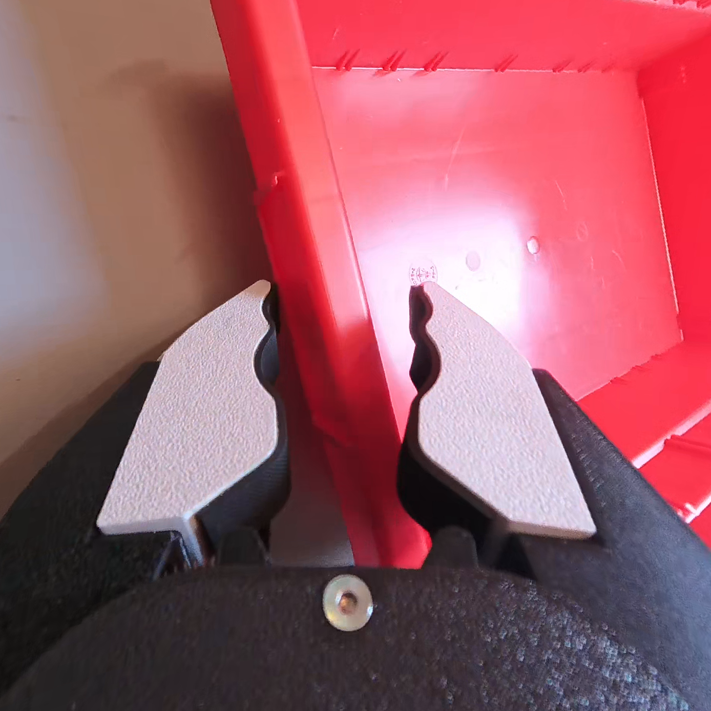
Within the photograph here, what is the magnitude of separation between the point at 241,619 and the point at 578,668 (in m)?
0.037

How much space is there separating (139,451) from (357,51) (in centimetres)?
15.3

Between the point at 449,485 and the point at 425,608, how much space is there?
21mm

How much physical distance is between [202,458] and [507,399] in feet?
0.195

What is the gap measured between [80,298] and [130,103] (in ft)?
0.220

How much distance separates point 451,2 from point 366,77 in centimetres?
3.9

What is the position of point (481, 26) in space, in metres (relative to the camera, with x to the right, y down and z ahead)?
(0.050, -0.132, 0.153)

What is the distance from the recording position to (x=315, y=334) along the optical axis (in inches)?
4.59

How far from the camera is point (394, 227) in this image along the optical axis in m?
0.172

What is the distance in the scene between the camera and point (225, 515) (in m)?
0.068

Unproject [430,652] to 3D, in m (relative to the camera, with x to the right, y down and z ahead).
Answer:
(0.008, 0.032, 0.049)

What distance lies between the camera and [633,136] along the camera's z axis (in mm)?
256

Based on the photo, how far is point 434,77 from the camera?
17.5 cm

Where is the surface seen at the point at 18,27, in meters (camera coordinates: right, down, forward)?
(-0.102, -0.099, 0.113)

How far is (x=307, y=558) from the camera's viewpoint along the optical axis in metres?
0.171

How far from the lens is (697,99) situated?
0.240m

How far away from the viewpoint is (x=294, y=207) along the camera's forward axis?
104 millimetres

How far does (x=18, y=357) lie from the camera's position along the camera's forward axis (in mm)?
122
